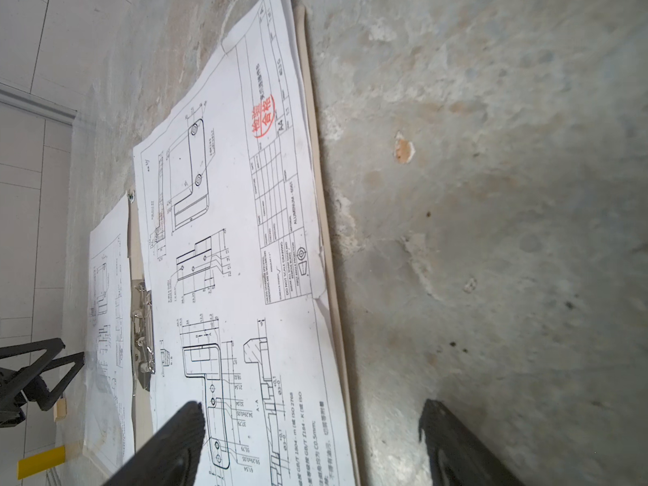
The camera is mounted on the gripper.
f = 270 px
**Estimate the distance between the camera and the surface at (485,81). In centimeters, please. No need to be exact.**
10 centimeters

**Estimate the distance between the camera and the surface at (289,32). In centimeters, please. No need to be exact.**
16 centimeters

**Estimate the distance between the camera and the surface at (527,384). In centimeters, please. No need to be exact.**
8 centimeters

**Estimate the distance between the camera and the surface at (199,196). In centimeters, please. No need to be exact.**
21 centimeters

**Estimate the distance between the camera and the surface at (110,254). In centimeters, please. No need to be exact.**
35 centimeters

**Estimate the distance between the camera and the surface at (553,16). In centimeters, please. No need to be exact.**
9 centimeters

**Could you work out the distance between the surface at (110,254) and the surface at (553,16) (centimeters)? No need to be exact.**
45 centimeters

